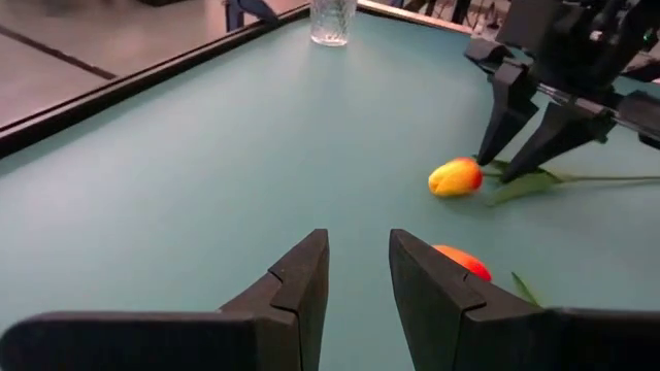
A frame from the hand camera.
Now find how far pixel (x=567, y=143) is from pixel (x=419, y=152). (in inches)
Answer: 4.8in
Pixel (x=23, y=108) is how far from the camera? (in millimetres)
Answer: 1672mm
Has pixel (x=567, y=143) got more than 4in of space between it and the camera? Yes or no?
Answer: yes
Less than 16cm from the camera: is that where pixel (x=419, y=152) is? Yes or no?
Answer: no
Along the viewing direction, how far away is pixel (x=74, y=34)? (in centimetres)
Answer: 231.9cm
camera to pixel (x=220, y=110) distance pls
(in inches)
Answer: 13.6in
